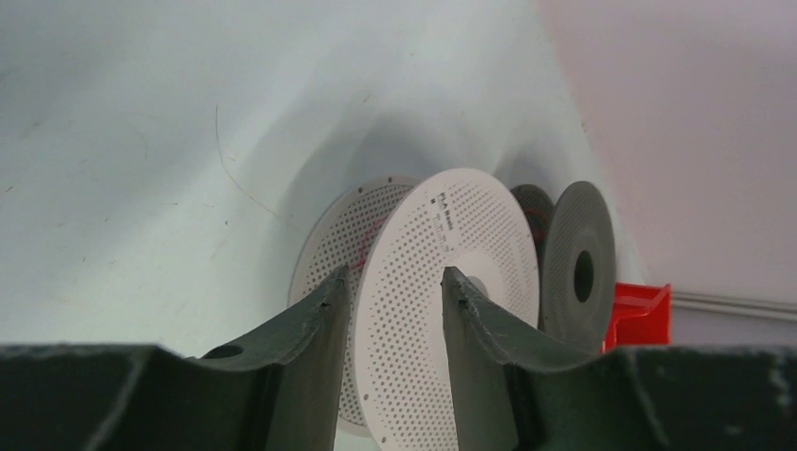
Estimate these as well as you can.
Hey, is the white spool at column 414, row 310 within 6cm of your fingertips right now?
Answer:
No.
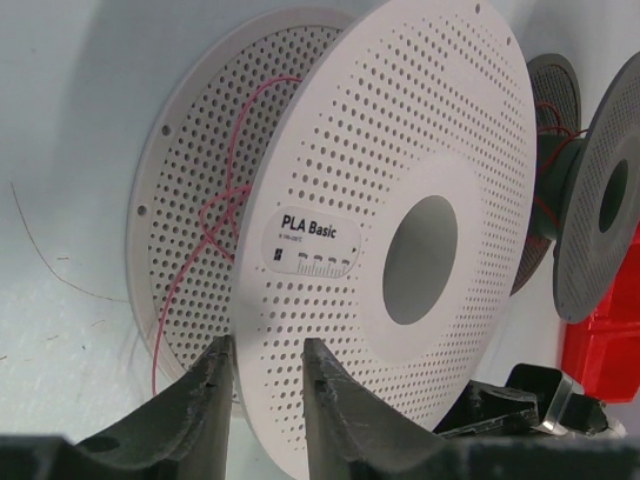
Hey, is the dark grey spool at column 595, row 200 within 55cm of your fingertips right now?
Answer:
Yes.
